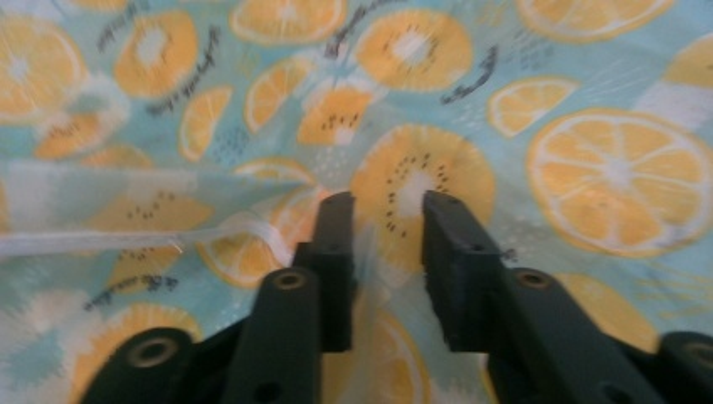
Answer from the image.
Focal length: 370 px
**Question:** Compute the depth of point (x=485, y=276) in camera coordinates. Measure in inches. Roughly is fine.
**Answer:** 3 inches

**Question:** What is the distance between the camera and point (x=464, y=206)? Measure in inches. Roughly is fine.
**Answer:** 4 inches

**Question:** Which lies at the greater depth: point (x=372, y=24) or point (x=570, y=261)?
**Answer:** point (x=372, y=24)

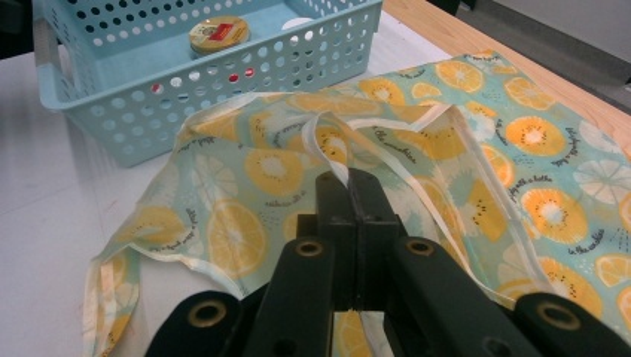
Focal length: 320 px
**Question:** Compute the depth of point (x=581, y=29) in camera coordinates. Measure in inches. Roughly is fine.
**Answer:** 53 inches

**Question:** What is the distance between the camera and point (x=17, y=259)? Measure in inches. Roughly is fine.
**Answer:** 10 inches

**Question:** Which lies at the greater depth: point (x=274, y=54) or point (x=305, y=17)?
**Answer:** point (x=305, y=17)

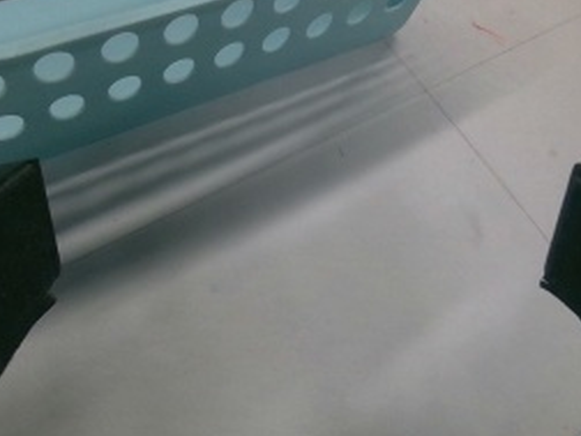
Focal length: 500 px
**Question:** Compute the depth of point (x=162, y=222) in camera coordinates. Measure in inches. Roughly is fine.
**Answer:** 5 inches

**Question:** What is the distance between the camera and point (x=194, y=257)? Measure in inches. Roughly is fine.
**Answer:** 5 inches

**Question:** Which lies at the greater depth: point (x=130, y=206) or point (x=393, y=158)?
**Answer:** point (x=393, y=158)

